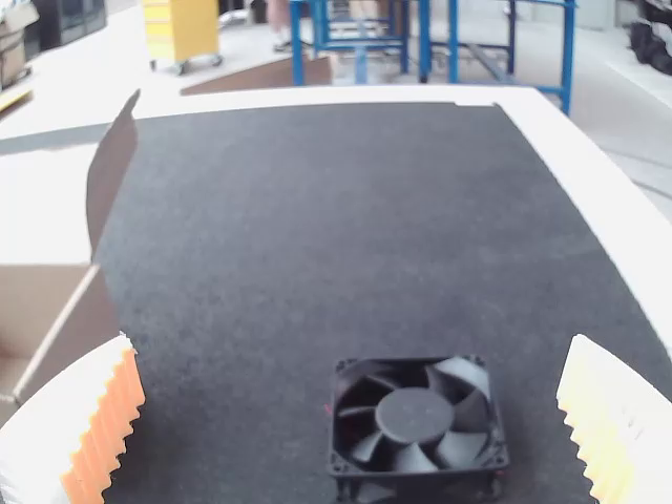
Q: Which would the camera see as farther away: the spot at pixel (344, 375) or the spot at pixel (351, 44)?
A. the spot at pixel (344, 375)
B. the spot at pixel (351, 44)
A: B. the spot at pixel (351, 44)
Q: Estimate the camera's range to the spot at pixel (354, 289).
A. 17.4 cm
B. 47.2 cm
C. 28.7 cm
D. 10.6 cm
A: B. 47.2 cm
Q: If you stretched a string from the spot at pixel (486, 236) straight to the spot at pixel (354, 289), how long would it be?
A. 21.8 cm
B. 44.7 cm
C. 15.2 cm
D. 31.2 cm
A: C. 15.2 cm
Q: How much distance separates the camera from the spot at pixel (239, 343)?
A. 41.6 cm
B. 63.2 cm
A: A. 41.6 cm
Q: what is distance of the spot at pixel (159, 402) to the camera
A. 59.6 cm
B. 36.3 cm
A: B. 36.3 cm
